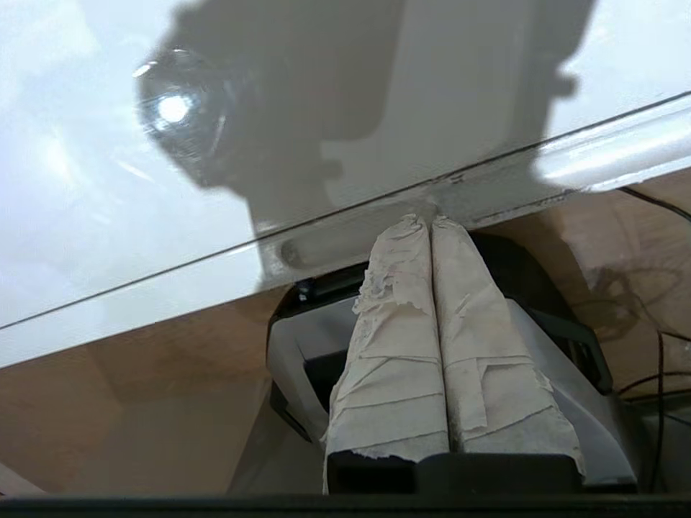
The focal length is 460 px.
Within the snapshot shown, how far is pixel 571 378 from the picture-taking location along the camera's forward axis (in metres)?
0.653

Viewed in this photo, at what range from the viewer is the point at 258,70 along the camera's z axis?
278 mm

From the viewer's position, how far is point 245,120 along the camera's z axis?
293 millimetres

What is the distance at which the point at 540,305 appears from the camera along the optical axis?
0.640m

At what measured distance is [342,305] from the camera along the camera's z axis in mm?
659

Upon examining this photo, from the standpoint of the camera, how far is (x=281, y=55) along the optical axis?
0.880 feet

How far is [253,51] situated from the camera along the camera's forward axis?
0.900ft

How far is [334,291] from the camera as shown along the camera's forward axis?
0.698 meters

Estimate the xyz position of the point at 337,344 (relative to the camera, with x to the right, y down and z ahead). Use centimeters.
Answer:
(-1.0, 13.0, 70.8)

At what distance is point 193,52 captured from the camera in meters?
0.282
